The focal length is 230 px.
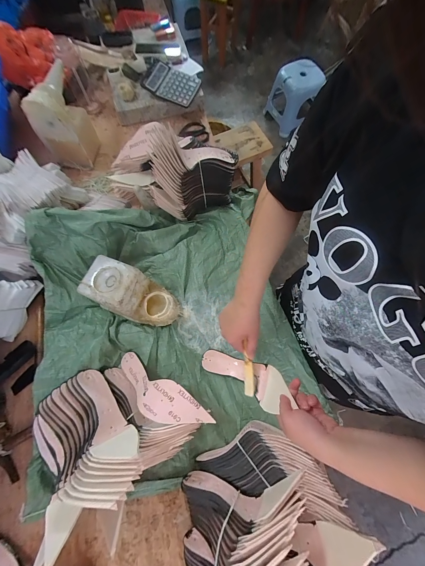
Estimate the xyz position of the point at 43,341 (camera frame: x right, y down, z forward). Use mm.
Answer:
(-416, 143, 571)

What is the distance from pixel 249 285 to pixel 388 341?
9.60 inches

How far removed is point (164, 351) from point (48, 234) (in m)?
0.385

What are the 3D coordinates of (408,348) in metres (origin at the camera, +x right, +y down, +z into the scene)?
(0.164, 0.055, 0.194)

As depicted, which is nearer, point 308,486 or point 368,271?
point 368,271

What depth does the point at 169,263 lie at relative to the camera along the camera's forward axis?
24.47 inches

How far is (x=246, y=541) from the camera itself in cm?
36.2

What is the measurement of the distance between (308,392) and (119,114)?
39.49 inches

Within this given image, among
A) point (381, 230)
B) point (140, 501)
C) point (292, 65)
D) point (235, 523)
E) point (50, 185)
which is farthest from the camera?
point (292, 65)

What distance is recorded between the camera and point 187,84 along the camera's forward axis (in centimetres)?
74.9

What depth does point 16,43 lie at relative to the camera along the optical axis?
666mm

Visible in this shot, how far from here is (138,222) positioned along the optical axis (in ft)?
1.931

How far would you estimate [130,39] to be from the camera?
0.771 meters

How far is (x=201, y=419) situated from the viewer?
0.461 m

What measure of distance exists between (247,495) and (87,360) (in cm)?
43.0

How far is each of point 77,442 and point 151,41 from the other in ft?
3.896

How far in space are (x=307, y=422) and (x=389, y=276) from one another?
0.874 ft

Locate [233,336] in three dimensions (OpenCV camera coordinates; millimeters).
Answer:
(40, 105, 454)

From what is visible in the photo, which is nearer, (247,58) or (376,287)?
(376,287)

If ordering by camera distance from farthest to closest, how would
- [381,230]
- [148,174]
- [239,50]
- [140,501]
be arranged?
[239,50], [148,174], [140,501], [381,230]

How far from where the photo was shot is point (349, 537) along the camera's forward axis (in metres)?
0.374

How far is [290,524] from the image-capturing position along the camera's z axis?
1.180 feet

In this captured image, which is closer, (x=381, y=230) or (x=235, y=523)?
(x=381, y=230)
